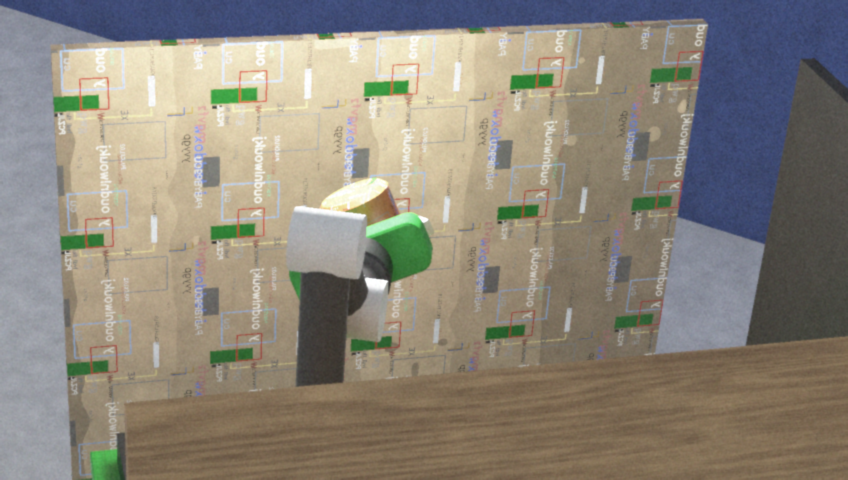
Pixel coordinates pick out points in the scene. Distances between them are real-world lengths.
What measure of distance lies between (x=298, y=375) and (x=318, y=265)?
133 millimetres

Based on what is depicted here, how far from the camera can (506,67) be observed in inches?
94.33

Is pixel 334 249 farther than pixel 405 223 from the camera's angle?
No

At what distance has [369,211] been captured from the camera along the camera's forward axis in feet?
6.15

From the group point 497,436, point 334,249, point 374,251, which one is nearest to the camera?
point 497,436

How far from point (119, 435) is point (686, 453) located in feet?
2.97

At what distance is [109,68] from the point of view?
2.25 m

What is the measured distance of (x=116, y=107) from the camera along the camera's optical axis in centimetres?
227.7

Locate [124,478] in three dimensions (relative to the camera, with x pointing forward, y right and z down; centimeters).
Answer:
(203.3, -36.3, 28.9)

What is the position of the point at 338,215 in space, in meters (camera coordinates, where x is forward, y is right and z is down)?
(1.591, -0.081, -0.023)

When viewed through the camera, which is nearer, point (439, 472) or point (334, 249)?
point (439, 472)

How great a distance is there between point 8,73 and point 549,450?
3811 millimetres

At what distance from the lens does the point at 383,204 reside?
1.89 m

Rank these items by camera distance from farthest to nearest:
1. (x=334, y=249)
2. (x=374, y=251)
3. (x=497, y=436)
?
(x=374, y=251), (x=334, y=249), (x=497, y=436)

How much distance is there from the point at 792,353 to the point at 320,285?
1.485ft

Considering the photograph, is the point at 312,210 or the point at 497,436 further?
the point at 312,210

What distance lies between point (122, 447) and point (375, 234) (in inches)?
19.86

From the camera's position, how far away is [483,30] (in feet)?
7.77

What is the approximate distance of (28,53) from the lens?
5037 millimetres

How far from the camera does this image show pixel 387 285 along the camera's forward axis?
1.70m

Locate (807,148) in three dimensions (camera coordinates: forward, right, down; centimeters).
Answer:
(212.9, 48.6, -11.6)

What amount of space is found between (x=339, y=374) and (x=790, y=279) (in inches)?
31.03

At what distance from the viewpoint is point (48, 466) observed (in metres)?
3.34
